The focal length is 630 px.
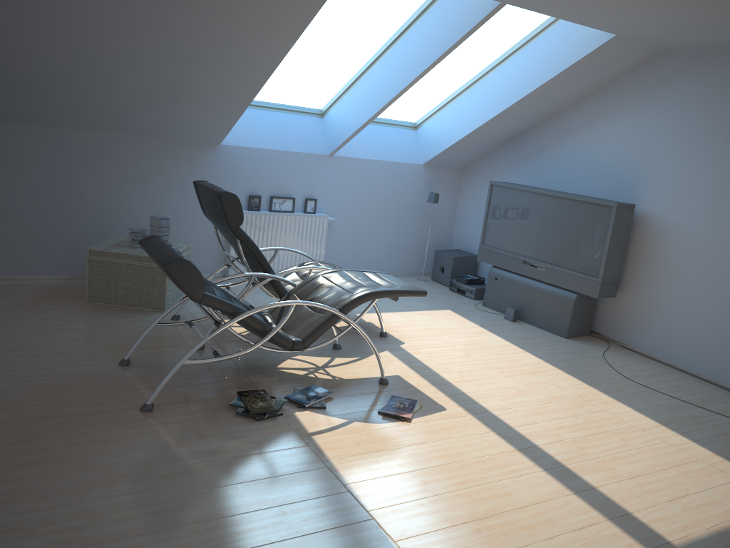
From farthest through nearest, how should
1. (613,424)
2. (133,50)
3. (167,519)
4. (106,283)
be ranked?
(106,283)
(133,50)
(613,424)
(167,519)

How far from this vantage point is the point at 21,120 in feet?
19.2

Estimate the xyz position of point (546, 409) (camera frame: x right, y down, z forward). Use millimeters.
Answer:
(1329, 994, 4630)

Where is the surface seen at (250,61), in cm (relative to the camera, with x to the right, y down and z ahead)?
(-97, -180, 538)

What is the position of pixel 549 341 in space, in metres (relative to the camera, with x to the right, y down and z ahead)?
(1.86, 0.68, 6.36)

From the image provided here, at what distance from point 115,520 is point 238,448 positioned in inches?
33.5

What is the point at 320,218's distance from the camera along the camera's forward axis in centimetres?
759

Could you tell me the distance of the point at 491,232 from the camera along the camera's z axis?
24.2 ft

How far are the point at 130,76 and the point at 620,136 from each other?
475 centimetres

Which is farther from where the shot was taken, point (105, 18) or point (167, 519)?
point (105, 18)

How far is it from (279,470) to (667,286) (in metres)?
4.38

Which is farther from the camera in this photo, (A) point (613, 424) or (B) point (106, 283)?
(B) point (106, 283)

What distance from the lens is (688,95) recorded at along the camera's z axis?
585 cm

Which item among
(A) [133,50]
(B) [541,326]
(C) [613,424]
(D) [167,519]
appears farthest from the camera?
(B) [541,326]

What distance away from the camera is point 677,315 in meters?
5.96

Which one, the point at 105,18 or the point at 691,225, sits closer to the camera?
the point at 105,18

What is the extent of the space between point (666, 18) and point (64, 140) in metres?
5.43

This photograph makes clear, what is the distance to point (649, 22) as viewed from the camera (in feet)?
16.6

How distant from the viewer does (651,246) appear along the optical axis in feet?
20.3

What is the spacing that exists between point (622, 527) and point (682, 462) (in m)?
1.09

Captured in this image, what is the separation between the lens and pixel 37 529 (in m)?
2.70

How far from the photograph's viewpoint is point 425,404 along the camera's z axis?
4.46 metres

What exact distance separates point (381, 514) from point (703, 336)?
13.3ft
